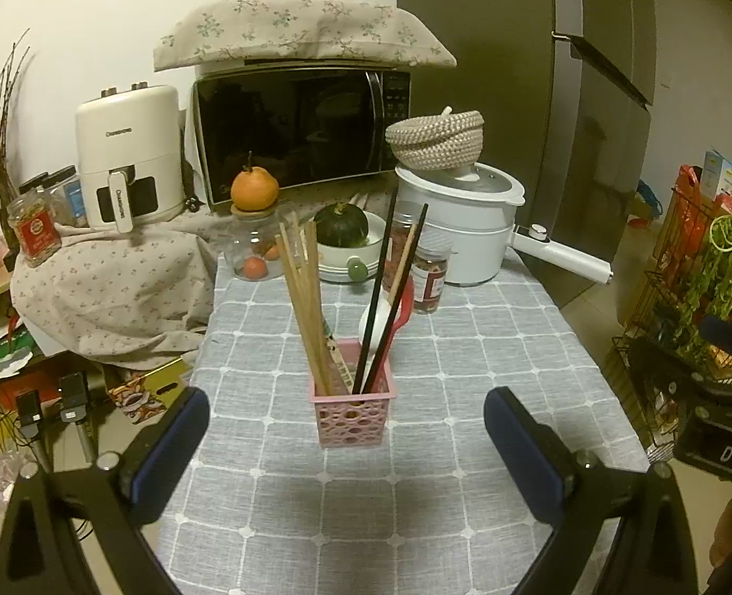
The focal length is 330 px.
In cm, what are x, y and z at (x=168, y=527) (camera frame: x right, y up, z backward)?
(-19.5, -23.4, -22.1)

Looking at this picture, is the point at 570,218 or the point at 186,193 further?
the point at 570,218

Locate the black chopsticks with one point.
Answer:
[373,302]

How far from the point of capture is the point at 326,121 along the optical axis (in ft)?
1.847

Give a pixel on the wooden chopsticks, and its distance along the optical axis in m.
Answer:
[304, 304], 0.295 m

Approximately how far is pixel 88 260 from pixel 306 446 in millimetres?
548

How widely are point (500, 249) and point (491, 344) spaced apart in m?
0.179

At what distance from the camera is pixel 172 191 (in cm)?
54.9

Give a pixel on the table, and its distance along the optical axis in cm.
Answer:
(466,380), 40.9 cm

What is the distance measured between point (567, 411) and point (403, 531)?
0.874 feet

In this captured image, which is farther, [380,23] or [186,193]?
[186,193]

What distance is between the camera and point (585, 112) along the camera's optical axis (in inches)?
18.64

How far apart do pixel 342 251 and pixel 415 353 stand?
0.644 ft

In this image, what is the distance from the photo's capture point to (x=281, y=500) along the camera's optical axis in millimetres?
271

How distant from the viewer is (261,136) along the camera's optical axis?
1.699 feet

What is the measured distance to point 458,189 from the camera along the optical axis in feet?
1.552

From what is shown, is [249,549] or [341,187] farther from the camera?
[341,187]

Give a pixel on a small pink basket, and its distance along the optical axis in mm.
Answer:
(352, 416), 293 mm

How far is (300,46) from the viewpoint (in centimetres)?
43.3

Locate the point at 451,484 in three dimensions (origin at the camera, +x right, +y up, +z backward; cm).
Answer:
(9.3, -19.5, -29.4)

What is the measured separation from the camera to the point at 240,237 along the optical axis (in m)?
0.521
